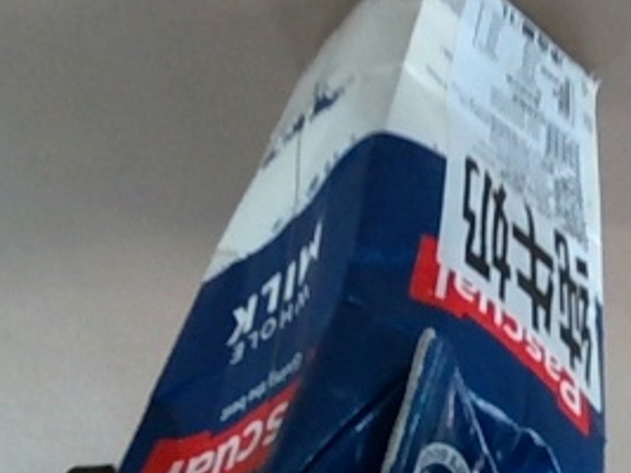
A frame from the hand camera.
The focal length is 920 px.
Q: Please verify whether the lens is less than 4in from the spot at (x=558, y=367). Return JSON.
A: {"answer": false}
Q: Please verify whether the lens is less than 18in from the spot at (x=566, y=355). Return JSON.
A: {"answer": true}
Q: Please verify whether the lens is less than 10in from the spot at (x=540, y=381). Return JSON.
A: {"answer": true}
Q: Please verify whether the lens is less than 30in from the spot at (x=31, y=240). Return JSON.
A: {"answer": true}
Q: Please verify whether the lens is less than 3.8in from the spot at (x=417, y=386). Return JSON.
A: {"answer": false}
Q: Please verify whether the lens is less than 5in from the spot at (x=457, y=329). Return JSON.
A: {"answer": false}
